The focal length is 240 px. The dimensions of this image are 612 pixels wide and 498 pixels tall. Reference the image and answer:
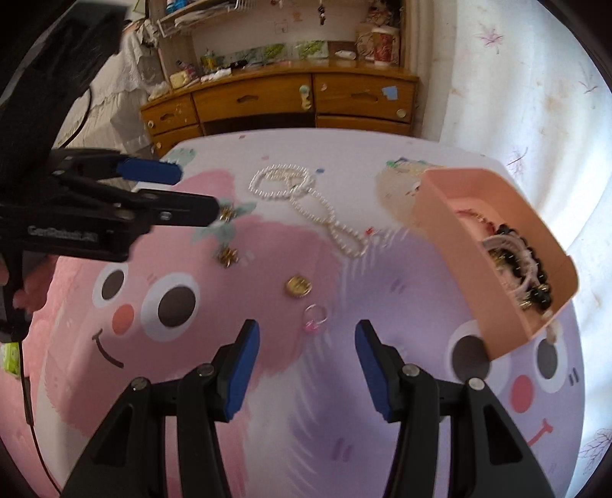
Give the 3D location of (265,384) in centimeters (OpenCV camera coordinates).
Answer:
(-2.8, 8.1, 14.1)

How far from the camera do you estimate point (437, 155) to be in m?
0.298

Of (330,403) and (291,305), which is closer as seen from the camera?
(330,403)

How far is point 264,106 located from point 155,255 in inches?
29.07

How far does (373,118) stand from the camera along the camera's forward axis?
66.9 cm

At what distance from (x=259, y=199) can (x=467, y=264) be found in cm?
21.8

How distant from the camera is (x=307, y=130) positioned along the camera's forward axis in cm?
35.7

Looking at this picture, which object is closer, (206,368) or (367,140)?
(206,368)

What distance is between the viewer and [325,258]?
198 millimetres

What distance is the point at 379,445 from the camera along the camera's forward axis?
0.362ft

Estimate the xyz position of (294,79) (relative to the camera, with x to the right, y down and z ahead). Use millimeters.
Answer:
(-41, -610, 599)

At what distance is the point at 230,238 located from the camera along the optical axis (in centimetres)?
22.1

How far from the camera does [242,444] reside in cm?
11.6

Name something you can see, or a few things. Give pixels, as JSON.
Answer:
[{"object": "black bead bracelet", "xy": [542, 278]}, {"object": "thin ring", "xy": [314, 315]}]

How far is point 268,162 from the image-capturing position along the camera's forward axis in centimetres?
30.1

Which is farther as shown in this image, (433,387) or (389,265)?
(389,265)

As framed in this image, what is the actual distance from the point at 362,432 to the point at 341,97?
32.85 inches

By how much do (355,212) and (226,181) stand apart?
17.4 cm
